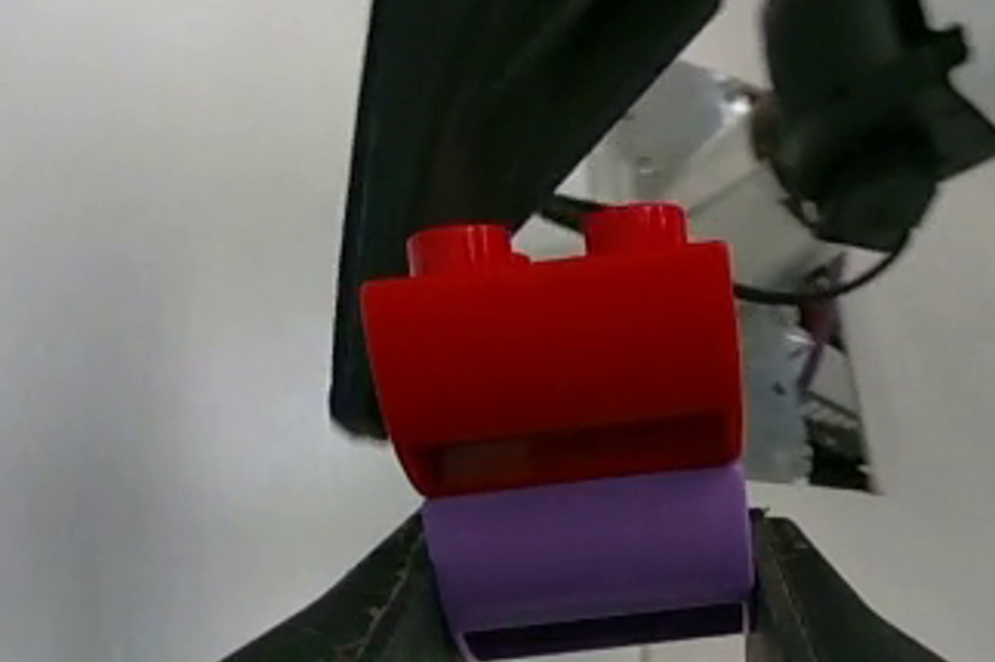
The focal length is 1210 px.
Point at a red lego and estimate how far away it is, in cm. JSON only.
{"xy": [525, 374], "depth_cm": 10.6}
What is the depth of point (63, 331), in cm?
35.6
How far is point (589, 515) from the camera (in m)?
0.120
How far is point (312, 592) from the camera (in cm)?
37.0
